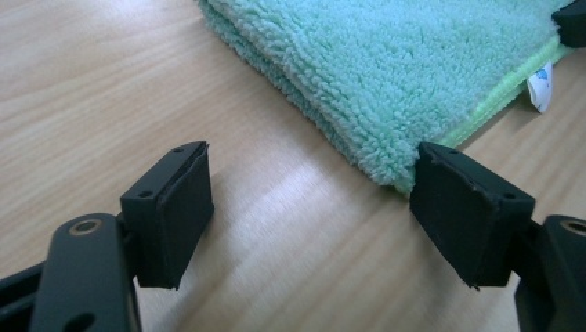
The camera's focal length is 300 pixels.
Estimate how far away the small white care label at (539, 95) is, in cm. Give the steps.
True span ≈ 1.7 cm
Opposite edges: (539, 69), (539, 111)
Span in the image = 111 - 69 = 42 px
Distance from the camera = focal length * true span / span in the image = 300 * 1.7 / 42 = 12.1 cm
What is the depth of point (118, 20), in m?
0.142
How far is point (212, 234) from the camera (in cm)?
10.0
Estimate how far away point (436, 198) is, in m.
0.081
